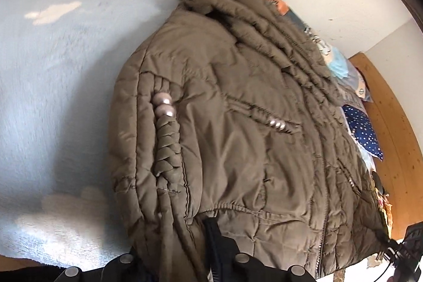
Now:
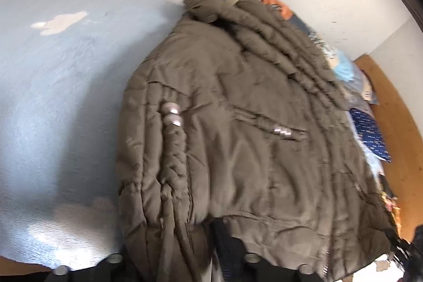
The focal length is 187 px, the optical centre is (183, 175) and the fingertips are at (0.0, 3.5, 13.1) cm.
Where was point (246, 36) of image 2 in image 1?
[241, 28]
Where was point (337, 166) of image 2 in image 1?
[331, 160]
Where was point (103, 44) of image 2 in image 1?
[96, 33]
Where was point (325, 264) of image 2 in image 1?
[317, 259]
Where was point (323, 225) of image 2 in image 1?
[316, 219]
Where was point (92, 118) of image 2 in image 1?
[83, 106]
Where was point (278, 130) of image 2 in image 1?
[273, 122]
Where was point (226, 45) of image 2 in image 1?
[221, 36]
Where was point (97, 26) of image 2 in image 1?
[91, 16]
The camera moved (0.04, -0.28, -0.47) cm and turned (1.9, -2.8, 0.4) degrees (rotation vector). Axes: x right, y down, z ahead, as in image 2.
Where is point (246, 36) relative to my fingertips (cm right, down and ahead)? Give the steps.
Match in image 1: (241, 28)
Lens distortion: too large to triangulate
Depth by eye ~ 20.7 cm
Right of the camera ~ 9.2 cm
Down from the camera ~ -20.5 cm
Offset = (right, down, depth) - fingertips = (9.2, -20.5, 20.7) - (0.0, 3.5, 13.1) = (9.2, -24.0, 7.6) cm
Between the fingers? no
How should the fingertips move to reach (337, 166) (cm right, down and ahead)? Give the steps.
Match in image 1: (331, 160)
Lens distortion: too large to triangulate
Depth by eye ~ 22.2 cm
Right of the camera ~ 24.6 cm
Down from the camera ~ -1.4 cm
Offset = (right, down, depth) - fingertips = (24.6, -1.4, 22.2) - (0.0, 3.5, 13.1) = (24.6, -4.9, 9.1) cm
Between the fingers? no
